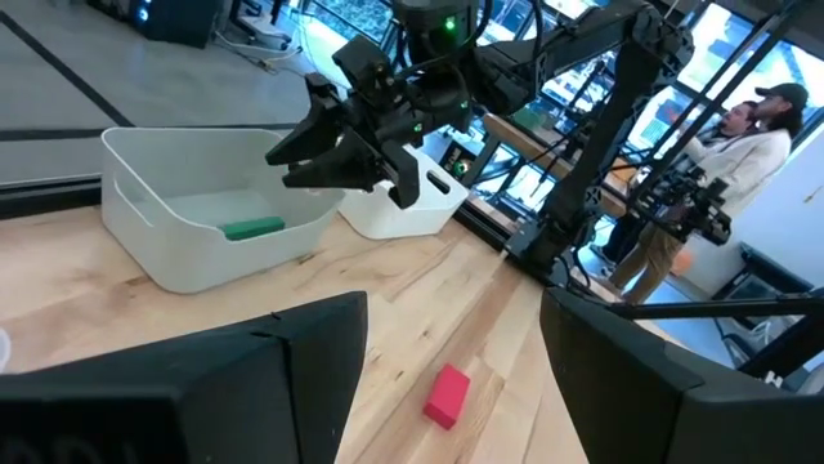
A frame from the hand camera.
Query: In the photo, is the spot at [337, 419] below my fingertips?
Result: Yes.
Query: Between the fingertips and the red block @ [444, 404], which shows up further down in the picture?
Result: In the picture, the red block @ [444, 404] appears further down.
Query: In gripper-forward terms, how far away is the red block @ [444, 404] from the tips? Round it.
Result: Something like 21 cm.
